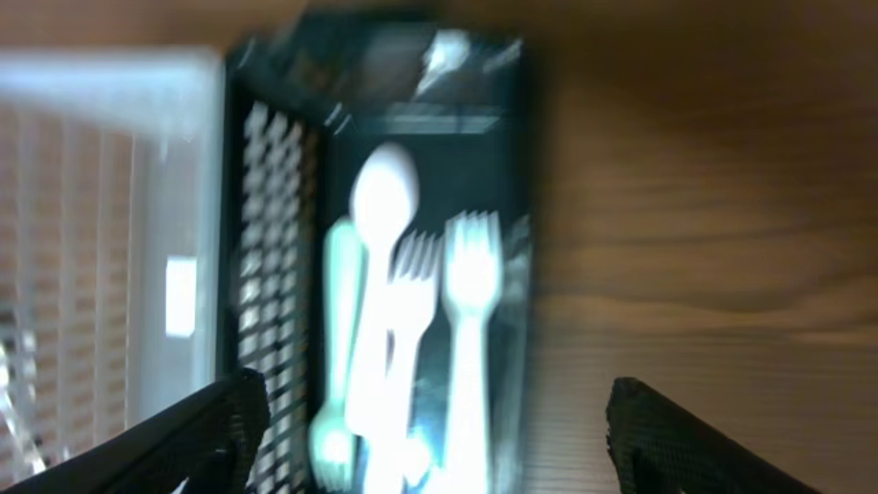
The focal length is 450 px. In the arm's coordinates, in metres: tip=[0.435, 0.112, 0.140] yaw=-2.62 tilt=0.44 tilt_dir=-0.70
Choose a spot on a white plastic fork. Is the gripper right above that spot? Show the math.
White plastic fork: pixel (473, 244)
Going straight down, the gripper lands at: (479, 305)
Error right in the picture ≈ -0.004 m
Error up in the picture ≈ 0.032 m
Picture right, in the arm's axes = (cos(yaw), sin(yaw)) = (cos(-2.62), sin(-2.62)) = (-0.867, -0.498)
Picture up, in the arm's axes = (-sin(yaw), cos(yaw)) = (0.498, -0.867)
Move = error right × picture right + error up × picture up = -0.004 × (-0.867, -0.498) + 0.032 × (0.498, -0.867) = (0.019, -0.026) m
New position = tip + move = (0.435, 0.112) + (0.019, -0.026) = (0.454, 0.086) m
Distance to move = √(0.019² + (-0.026)²) = 0.032 m
Lined up (within 0.02 m)? 0.032 ≥ 0.02, so no
